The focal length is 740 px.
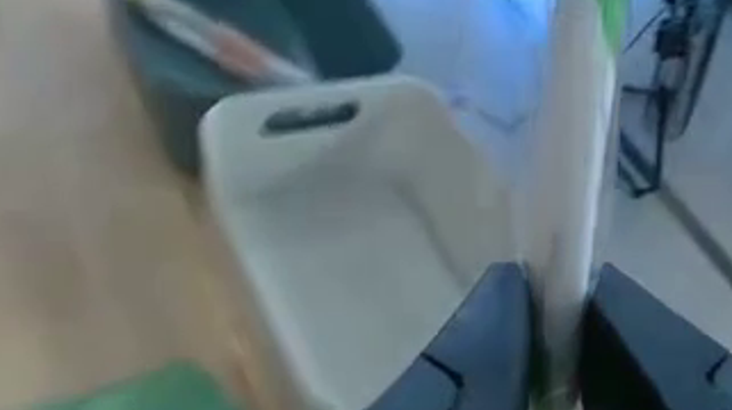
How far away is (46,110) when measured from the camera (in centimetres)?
45.4

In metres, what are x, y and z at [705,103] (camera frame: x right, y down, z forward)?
(1.120, -0.333, 2.273)

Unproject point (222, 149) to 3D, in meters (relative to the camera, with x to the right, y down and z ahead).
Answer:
(-0.071, -0.029, 0.391)

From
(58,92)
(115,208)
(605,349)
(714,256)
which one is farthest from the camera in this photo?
(714,256)

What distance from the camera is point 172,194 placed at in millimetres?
437

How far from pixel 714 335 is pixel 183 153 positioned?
1540mm

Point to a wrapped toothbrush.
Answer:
(571, 71)

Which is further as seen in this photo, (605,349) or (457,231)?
(457,231)

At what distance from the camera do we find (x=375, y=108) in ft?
1.401

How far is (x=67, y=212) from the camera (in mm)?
414

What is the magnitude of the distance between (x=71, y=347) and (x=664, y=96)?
160.2 centimetres

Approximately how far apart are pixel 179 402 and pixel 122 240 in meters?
0.103

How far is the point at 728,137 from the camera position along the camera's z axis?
7.154ft

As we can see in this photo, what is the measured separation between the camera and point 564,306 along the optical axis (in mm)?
92

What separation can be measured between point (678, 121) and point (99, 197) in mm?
1625

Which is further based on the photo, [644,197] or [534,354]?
[644,197]

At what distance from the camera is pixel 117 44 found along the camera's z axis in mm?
500

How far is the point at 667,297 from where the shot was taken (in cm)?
166.7
